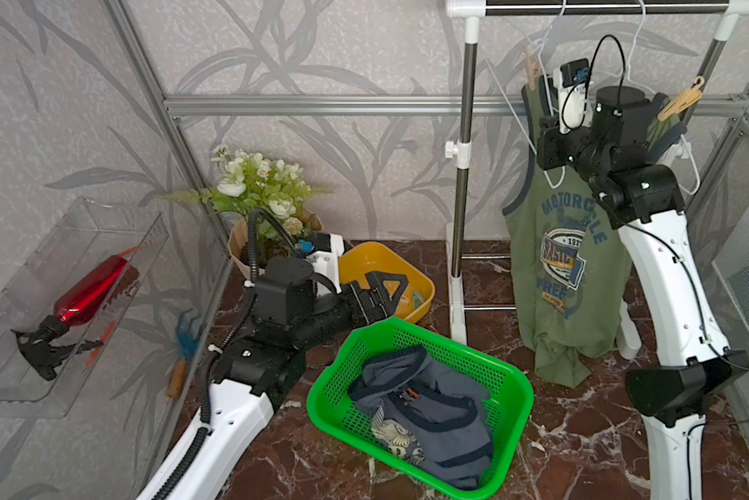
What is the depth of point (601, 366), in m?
1.001
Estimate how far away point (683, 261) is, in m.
0.547
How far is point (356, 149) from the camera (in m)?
1.065
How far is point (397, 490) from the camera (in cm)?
84.2
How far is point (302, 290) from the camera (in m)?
0.556
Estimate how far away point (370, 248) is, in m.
1.143
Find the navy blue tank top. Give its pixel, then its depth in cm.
(436, 417), 81.4 cm
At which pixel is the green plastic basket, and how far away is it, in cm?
(508, 390), 88.5 cm
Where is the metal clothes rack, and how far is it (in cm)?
(727, 7), 64.4 cm
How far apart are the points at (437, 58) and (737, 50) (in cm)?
57.2
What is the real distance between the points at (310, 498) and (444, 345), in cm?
36.7
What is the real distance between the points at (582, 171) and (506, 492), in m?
0.566
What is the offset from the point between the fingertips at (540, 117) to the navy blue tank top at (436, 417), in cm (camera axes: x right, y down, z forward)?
-17.0, 50.3, 4.7
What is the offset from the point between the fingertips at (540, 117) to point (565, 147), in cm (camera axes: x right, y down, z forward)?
1.3, 7.7, -9.7
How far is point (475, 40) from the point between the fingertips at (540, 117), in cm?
16.5
